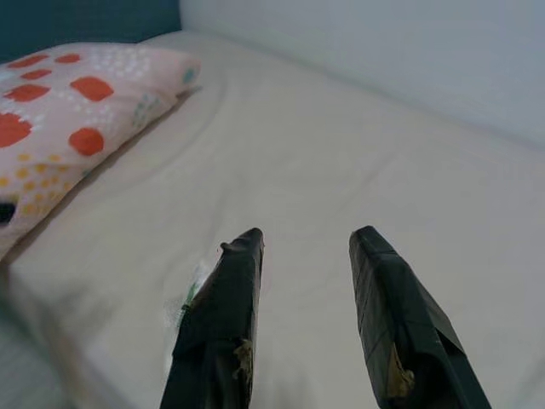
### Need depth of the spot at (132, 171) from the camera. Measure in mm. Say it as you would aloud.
Six hundred twenty-five millimetres

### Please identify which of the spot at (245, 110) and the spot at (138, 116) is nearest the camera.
The spot at (138, 116)

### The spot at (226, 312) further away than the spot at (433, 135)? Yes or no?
No

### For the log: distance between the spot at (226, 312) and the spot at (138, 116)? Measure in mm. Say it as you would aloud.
Six hundred sixty-three millimetres

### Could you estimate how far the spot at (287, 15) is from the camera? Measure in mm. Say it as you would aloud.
Nine hundred twenty-five millimetres

